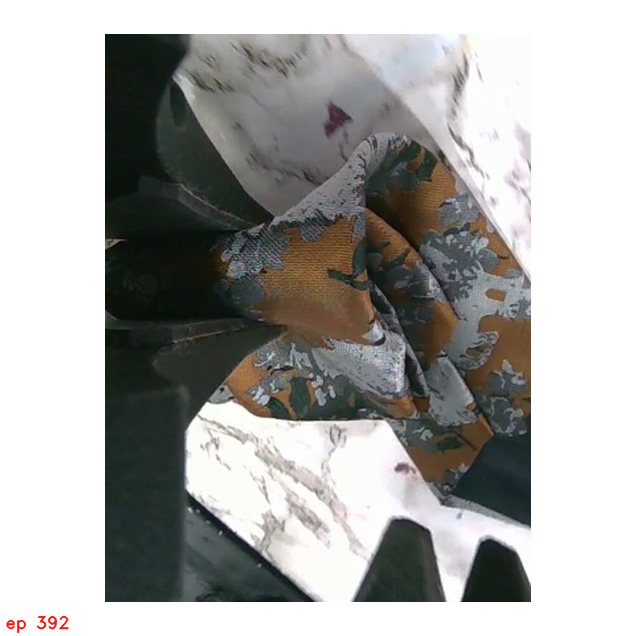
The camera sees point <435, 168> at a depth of 133 millimetres.
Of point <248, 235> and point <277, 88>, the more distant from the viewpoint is point <277, 88>.
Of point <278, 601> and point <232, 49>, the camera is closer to point <232, 49>.
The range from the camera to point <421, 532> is 140 millimetres.
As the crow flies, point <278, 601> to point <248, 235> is 330 millimetres.
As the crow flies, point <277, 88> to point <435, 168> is 49 millimetres.
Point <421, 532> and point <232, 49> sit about 140 millimetres from each other.
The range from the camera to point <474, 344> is 167 millimetres.
